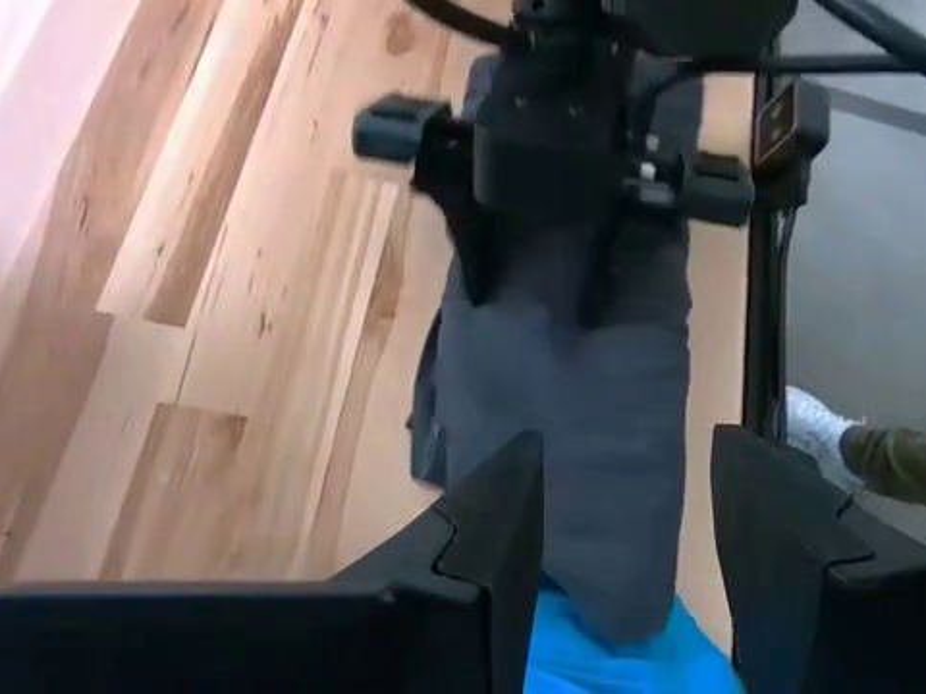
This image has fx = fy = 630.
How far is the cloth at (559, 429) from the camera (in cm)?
33.8
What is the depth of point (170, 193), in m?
0.352
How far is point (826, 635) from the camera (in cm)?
6.1
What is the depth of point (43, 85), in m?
0.353
